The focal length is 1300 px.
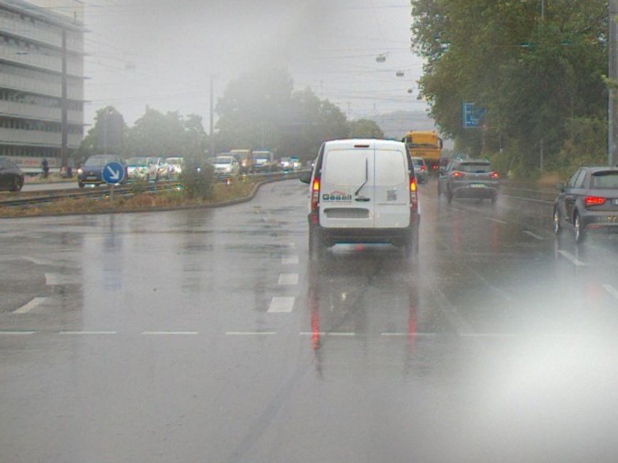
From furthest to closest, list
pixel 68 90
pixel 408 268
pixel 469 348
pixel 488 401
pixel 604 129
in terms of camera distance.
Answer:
pixel 604 129 > pixel 68 90 > pixel 408 268 > pixel 469 348 > pixel 488 401

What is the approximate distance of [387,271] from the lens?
64.8 ft

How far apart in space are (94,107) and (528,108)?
36.7m

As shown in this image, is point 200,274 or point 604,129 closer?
point 200,274

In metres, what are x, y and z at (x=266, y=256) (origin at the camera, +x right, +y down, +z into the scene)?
(-0.62, 0.36, 19.92)

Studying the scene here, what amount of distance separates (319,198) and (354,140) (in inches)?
39.8

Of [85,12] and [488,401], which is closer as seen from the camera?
[488,401]

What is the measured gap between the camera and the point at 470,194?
42.8m

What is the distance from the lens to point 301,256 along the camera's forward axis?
19.8 meters

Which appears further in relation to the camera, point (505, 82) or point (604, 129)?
point (505, 82)

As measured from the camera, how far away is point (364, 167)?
64.9 ft

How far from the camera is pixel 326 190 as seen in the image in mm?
19807

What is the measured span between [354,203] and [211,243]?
1635 centimetres

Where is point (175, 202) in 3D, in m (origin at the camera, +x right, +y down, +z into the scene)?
(-3.72, -0.78, 37.36)

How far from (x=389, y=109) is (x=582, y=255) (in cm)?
389

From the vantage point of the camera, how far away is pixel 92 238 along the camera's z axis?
1390 inches

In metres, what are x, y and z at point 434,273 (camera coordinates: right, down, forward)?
(1.72, 0.55, 17.86)

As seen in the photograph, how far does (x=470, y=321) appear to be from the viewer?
40.8 feet

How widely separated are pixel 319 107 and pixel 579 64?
4549cm

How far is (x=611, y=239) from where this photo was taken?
22435 millimetres

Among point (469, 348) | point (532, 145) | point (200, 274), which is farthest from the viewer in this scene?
point (532, 145)

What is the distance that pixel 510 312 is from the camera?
13200 millimetres

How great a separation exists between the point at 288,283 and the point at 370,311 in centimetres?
339
